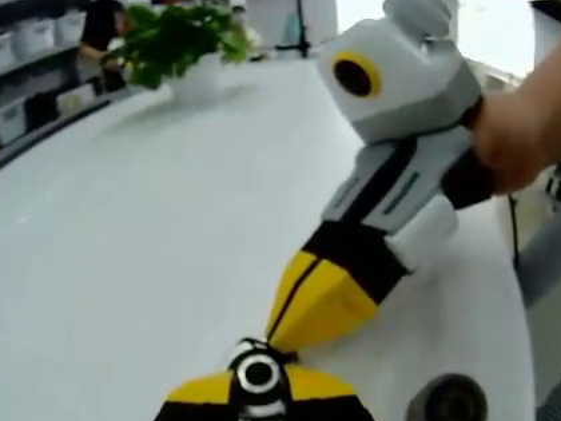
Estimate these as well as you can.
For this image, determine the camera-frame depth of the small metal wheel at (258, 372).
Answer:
The camera is 12 centimeters from the small metal wheel at (258, 372).
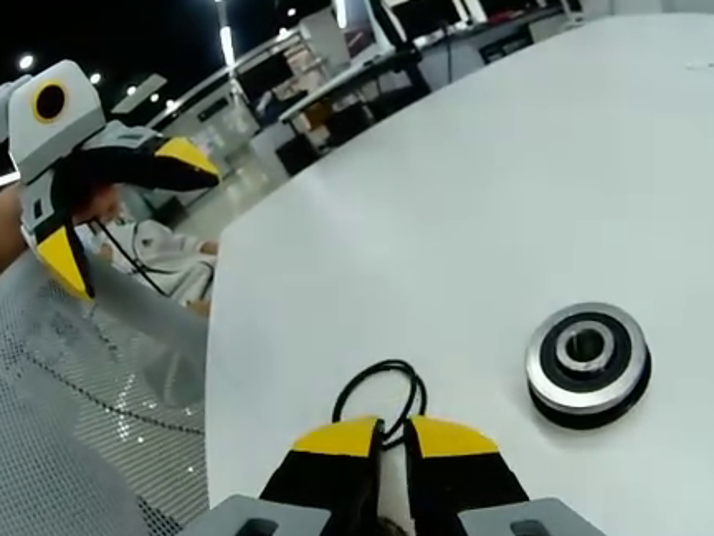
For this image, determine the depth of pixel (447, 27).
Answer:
The camera is 203 centimeters from pixel (447, 27).
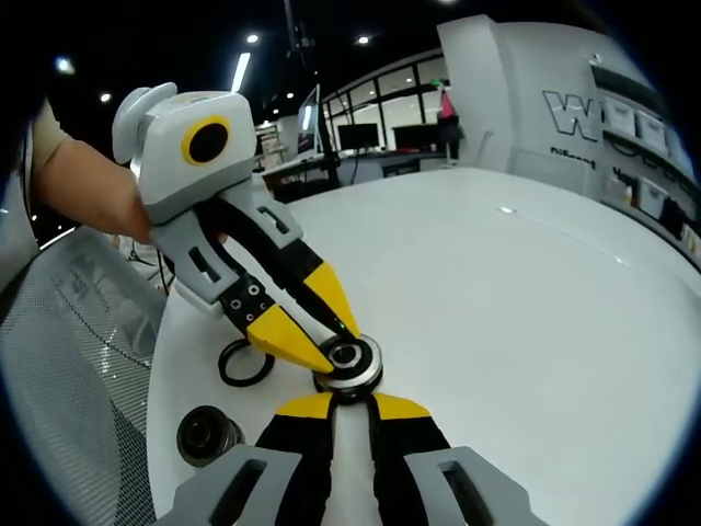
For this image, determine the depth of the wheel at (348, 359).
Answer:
The camera is 13 centimeters from the wheel at (348, 359).
